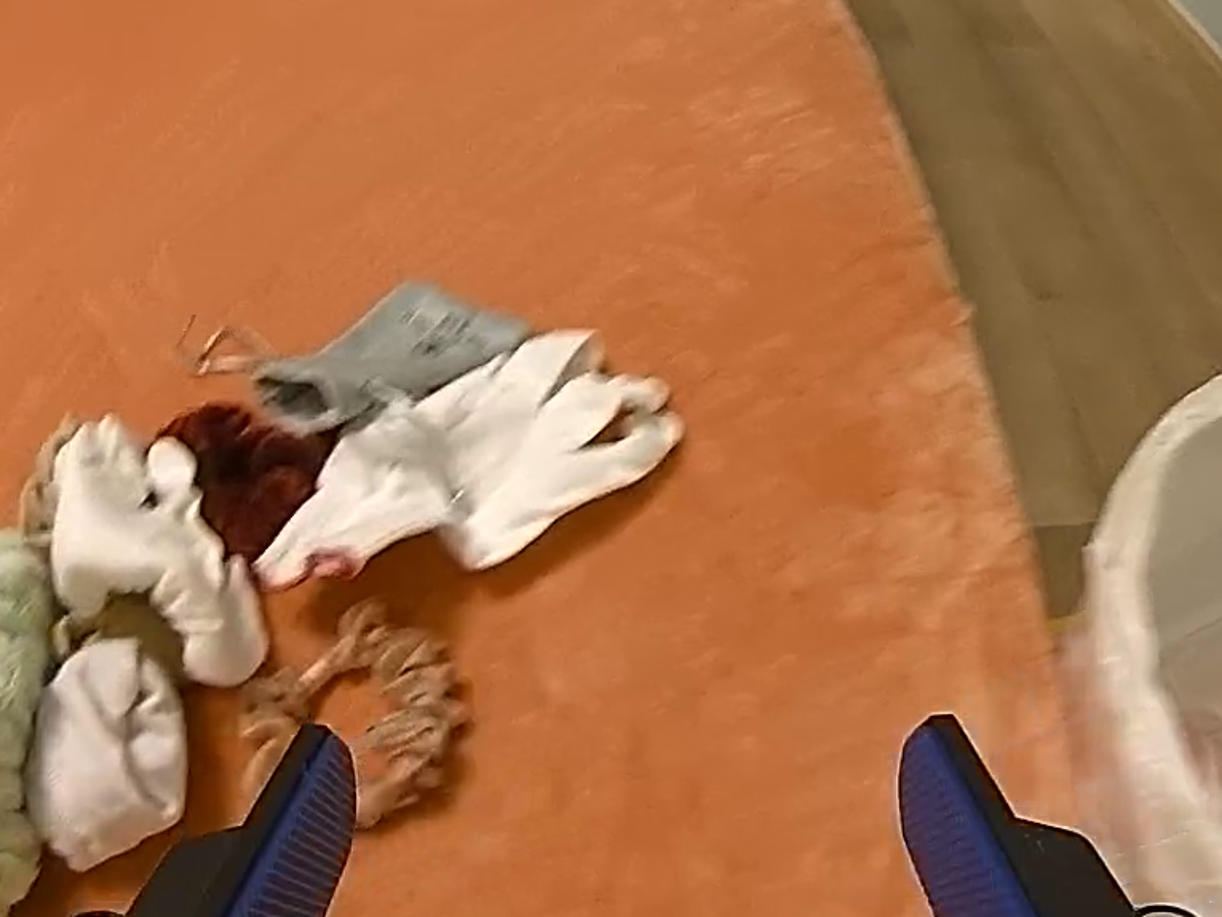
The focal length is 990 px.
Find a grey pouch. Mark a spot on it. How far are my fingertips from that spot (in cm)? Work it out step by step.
Where the fingertips would meet: at (635, 767), depth: about 12.9 cm
Grey pouch: at (400, 357), depth: about 39.4 cm
Ahead = object depth - fingertip depth = 39.4 - 12.9 = 26.5 cm
Right of the fingertips: about -9.3 cm
Down from the fingertips: about -9.2 cm
Distance = sqrt(ahead^2 + right^2 + down^2) = sqrt(26.5^2 + (-9.3)^2 + (-9.2)^2) = 29.6 cm
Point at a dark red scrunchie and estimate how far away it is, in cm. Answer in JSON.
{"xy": [240, 460], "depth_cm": 35.0}
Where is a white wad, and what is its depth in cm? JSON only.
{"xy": [112, 740], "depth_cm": 25.5}
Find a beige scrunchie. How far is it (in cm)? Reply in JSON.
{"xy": [384, 700], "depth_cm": 30.9}
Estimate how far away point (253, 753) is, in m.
0.293
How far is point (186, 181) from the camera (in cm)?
50.2
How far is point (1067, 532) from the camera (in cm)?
88.6
